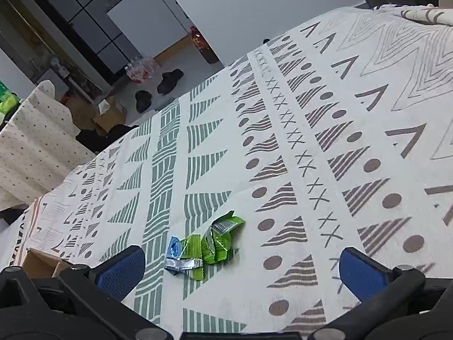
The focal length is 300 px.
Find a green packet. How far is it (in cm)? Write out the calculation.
Pixel: (217, 240)
Edge pixels: (206, 231), (231, 243)
Span in pixels = sqrt((231 - 206)^2 + (243 - 231)^2) = 28 px
Actual span: about 2.8 cm
Depth = focal length * actual span / span in pixels = 300 * 2.8 / 28 = 30.0 cm
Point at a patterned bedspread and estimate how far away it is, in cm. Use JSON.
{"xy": [400, 134], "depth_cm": 27.0}
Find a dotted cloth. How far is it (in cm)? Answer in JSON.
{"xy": [34, 151], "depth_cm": 87.3}
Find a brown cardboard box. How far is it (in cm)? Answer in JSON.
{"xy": [39, 264], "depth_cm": 38.1}
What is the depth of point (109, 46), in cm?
293.5
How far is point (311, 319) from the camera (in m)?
0.212
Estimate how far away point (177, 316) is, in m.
0.281
